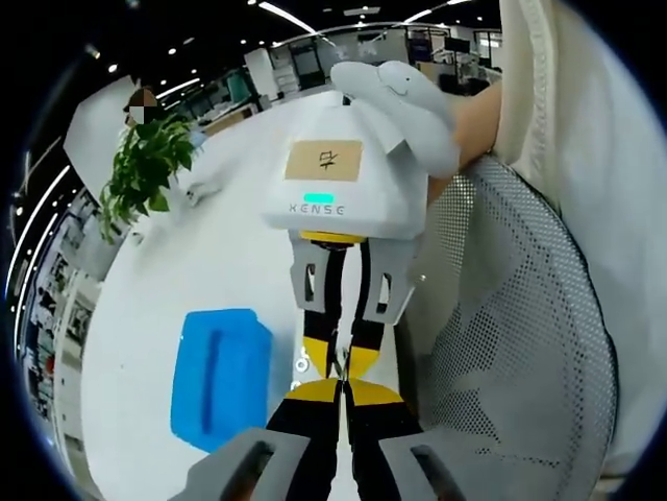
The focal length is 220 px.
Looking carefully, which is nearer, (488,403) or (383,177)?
(383,177)

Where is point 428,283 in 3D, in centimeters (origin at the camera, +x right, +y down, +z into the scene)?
(9.7, 1.3, 24.8)

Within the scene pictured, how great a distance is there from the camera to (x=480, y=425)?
0.149 meters

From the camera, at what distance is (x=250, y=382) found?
0.223m

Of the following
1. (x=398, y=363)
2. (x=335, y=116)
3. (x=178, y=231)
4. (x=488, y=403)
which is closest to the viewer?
(x=335, y=116)

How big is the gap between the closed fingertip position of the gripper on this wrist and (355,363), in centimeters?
4.2

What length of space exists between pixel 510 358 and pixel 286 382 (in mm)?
229

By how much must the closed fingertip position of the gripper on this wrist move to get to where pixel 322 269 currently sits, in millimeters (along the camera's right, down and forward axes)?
(-19, -60, 28)

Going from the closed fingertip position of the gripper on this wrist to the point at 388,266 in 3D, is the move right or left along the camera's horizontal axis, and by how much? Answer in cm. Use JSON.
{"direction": "right", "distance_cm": 2.2}

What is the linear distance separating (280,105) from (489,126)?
1.532 meters

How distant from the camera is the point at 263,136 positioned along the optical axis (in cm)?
73.4

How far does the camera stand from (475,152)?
0.142 m

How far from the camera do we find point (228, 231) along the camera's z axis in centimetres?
39.7

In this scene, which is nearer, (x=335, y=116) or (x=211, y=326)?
(x=335, y=116)

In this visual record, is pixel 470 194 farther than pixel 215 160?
No

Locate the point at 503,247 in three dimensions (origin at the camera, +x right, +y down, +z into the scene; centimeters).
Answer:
(13.1, -2.1, 14.9)

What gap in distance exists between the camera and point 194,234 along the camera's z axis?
43.3cm

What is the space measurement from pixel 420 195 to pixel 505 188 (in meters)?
0.110

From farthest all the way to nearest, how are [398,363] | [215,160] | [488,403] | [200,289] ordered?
[215,160] > [200,289] > [398,363] > [488,403]

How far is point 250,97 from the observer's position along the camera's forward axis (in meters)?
1.131

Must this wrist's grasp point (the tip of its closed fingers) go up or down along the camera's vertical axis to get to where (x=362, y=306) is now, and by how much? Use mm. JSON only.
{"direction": "up", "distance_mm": 36}

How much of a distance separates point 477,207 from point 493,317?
0.104 metres

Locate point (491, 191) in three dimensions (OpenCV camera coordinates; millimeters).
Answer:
(122, -68, 148)

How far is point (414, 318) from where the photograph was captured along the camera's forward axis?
0.810ft

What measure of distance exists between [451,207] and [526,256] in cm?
10.5

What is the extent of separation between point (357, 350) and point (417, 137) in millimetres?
138

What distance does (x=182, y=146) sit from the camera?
40.6 cm
